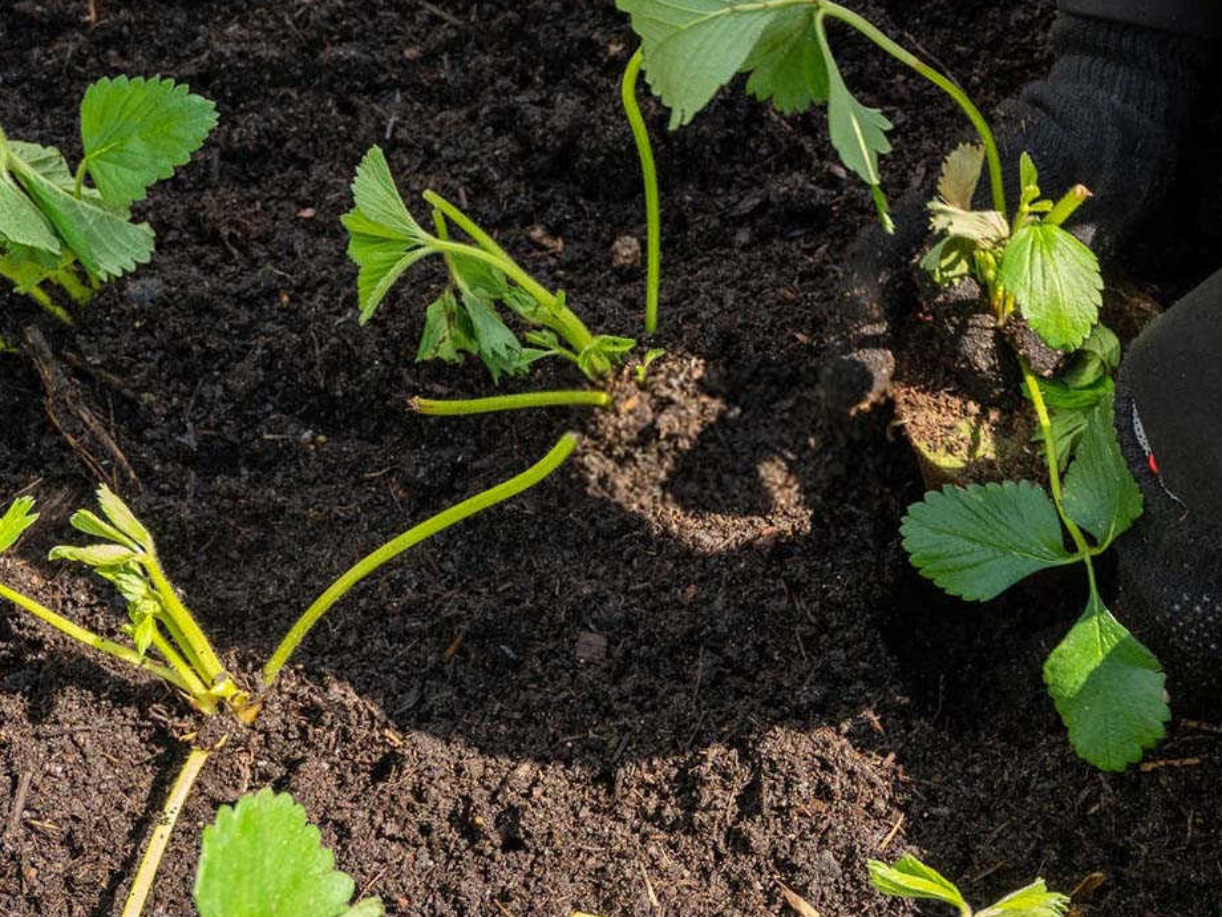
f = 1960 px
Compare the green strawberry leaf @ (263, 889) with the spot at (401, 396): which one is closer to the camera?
That would be the green strawberry leaf @ (263, 889).

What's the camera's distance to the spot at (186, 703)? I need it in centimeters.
That's 66.2 cm.

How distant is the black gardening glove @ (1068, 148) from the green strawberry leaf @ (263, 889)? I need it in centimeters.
It comes to 36.9 cm.

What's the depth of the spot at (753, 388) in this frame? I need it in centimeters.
It's about 71.0 cm away.

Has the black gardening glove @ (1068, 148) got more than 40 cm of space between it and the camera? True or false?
True.

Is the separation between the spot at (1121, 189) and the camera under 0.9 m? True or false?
True.

